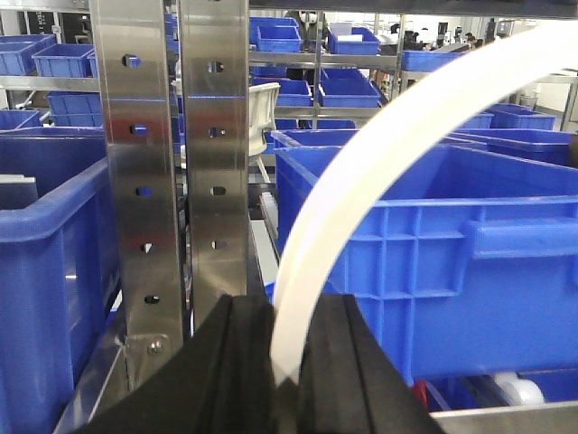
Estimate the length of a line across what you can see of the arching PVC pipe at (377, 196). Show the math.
Real size ≈ 7.6 cm
Opposite edges: (274, 312), (526, 30)
Apparent size = √((526 - 274)² + (312 - 30)²) = 378 px
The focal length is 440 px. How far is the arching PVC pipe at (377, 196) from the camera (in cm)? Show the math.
Depth = focal length × real size / apparent size = 440 × 7.6 / 378 = 8.8 cm
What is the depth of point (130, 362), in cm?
38.2
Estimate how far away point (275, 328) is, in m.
0.096
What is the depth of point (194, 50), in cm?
31.0
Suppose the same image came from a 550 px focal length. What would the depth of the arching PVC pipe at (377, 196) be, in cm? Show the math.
Depth = focal length × real size / apparent size = 550 × 7.6 / 378 = 11.1 cm
